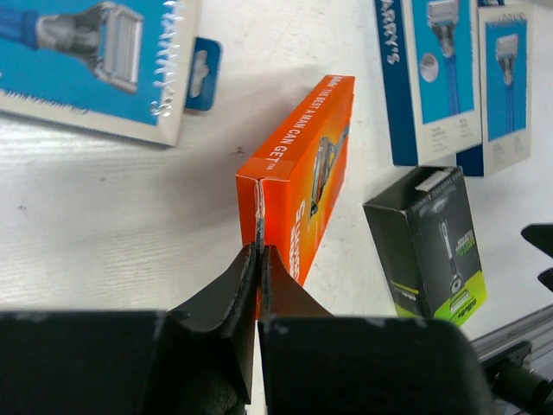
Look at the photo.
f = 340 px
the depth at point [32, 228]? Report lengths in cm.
Around 22.4 centimeters
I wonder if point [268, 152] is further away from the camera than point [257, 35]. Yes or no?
No
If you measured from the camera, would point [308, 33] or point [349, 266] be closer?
Point [308, 33]
